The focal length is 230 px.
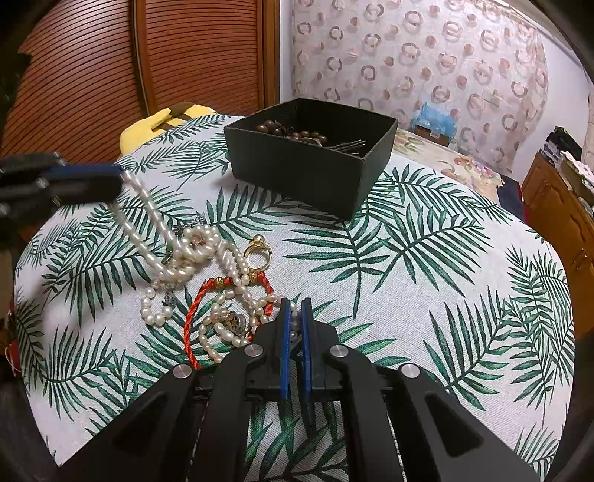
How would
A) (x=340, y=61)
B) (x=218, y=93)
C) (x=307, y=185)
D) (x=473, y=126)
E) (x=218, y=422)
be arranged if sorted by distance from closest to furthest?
(x=218, y=422) < (x=307, y=185) < (x=218, y=93) < (x=473, y=126) < (x=340, y=61)

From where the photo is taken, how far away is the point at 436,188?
0.21 metres

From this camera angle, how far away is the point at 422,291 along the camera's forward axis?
0.14 meters

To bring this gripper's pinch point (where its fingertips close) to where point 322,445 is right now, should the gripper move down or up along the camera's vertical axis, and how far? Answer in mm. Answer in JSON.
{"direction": "down", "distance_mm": 59}

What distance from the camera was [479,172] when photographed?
2.788 ft

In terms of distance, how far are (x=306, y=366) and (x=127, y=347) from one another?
4.70 inches

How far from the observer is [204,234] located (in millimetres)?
155

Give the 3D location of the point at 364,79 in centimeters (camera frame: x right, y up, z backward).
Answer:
(59.1, 146.6, -149.4)

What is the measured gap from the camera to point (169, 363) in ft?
0.35

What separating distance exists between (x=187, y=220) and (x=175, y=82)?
91.1cm

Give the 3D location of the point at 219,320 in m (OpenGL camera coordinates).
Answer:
(-0.044, -0.041, -0.123)

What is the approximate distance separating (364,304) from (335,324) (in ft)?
0.07

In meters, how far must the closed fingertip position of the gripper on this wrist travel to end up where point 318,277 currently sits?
0.03

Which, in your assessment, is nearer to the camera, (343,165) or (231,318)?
(231,318)

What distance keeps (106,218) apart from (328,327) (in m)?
0.25

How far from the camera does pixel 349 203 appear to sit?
16.4cm

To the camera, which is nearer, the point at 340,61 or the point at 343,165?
the point at 343,165

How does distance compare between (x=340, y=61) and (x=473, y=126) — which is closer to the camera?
(x=473, y=126)

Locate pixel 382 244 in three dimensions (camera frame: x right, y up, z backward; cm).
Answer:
(6.5, 0.4, -16.2)

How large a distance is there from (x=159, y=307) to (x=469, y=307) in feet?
0.70

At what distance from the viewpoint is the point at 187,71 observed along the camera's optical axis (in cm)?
66.4

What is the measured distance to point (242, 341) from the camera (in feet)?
0.38

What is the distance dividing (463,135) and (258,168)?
202.8cm

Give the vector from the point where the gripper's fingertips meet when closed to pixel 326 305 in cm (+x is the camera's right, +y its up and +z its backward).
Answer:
(1.7, 0.4, -0.4)

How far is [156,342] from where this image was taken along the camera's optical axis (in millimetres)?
113

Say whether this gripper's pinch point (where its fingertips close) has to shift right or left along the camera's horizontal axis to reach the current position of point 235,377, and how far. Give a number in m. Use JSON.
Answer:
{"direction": "left", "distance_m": 0.021}

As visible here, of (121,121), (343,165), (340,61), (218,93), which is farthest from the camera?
(340,61)
